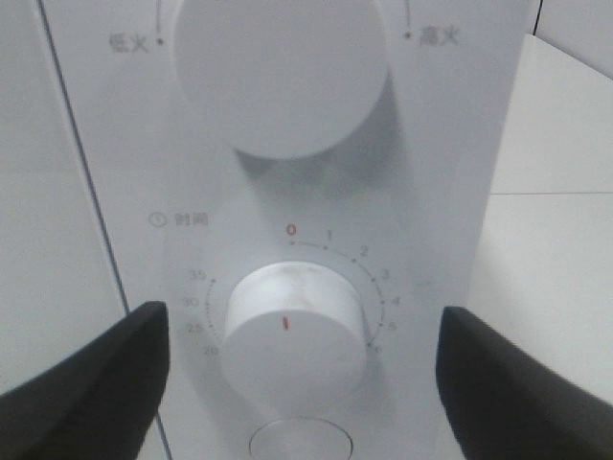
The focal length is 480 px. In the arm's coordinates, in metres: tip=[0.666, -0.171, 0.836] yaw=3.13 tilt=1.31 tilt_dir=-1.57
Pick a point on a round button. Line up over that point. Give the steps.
Round button: at (300, 442)
Going straight down, the gripper lands at: (307, 337)
Gap right in the picture ≈ -0.005 m
Gap up in the picture ≈ 0.007 m, after correcting for the viewing angle (in raw pixels, the point is below the landing spot)
Picture right, in the arm's axes = (cos(yaw), sin(yaw)) = (cos(3.13), sin(3.13)) = (-1.000, 0.012)
Picture up, in the arm's axes = (-sin(yaw), cos(yaw)) = (-0.012, -1.000)
Move = gap right × picture right + gap up × picture up = -0.005 × (-1.000, 0.012) + 0.007 × (-0.012, -1.000) = (0.005, -0.007) m
Goal = tip + move = (0.666, -0.171) + (0.005, -0.007) = (0.671, -0.178) m
Length of the move = √(0.005² + (-0.007)²) = 0.009 m
Lined up already (within 0.02 m)? 0.009 < 0.02, so yes
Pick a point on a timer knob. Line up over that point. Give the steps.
Timer knob: at (298, 340)
Going straight down, the gripper lands at: (307, 337)
Gap right in the picture ≈ -0.002 m
Gap up in the picture ≈ -0.004 m
Picture right, in the arm's axes = (cos(yaw), sin(yaw)) = (cos(3.13), sin(3.13)) = (-1.000, 0.012)
Picture up, in the arm's axes = (-sin(yaw), cos(yaw)) = (-0.012, -1.000)
Move = gap right × picture right + gap up × picture up = -0.002 × (-1.000, 0.012) + (-0.004) × (-0.012, -1.000) = (0.002, 0.004) m
Goal = tip + move = (0.666, -0.171) + (0.002, 0.004) = (0.668, -0.167) m
Length of the move = √(0.002² + 0.004²) = 0.004 m
Lined up already (within 0.02 m)? 0.004 < 0.02, so yes
